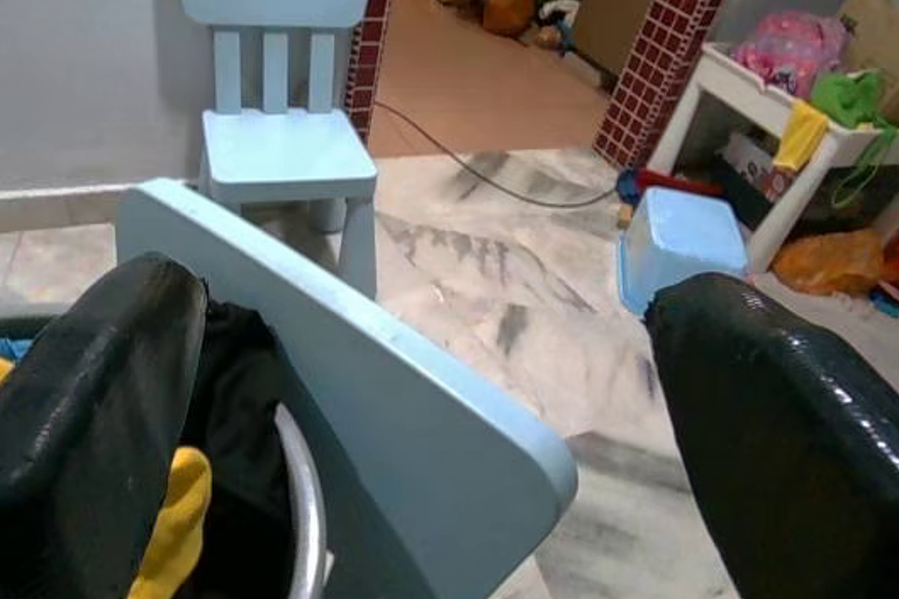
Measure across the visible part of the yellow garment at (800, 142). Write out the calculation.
Actual size ≈ 13.9 cm
Edges: (791, 170), (814, 106)
Size in the image = √((814 - 791)² + (170 - 106)²) = 68 px
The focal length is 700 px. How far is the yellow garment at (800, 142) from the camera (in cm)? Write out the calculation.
Depth = focal length · actual size / size in the image = 700 · 13.9 / 68 = 143.1 cm
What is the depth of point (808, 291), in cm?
161.4
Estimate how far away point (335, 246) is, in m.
1.499
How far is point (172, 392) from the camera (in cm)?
8.5
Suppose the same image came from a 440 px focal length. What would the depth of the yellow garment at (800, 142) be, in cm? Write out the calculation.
Depth = focal length · actual size / size in the image = 440 · 13.9 / 68 = 89.9 cm
